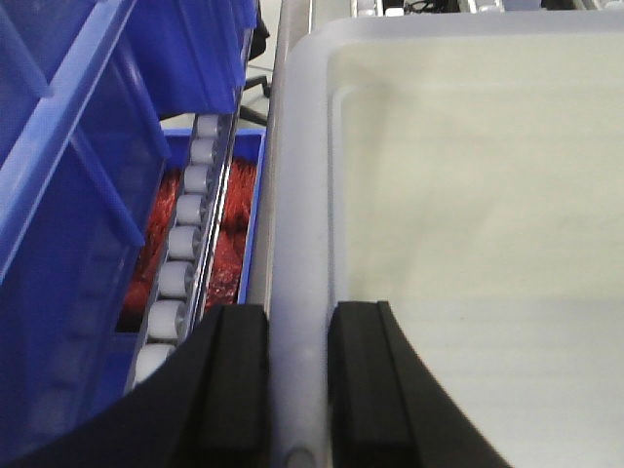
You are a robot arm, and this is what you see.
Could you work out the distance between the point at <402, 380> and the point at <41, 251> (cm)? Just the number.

24.5

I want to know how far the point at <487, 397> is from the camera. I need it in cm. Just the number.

31.9

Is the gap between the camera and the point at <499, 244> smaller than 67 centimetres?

yes

